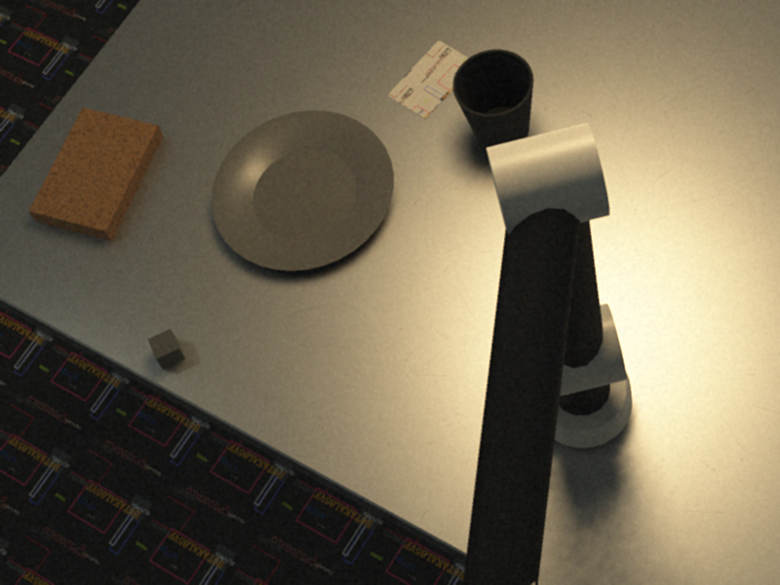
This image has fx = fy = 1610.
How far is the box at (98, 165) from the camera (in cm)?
177.7
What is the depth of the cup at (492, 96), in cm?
163.2
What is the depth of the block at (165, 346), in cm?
161.0
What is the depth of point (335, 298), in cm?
161.2
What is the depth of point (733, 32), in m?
1.679
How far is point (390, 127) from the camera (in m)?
1.697
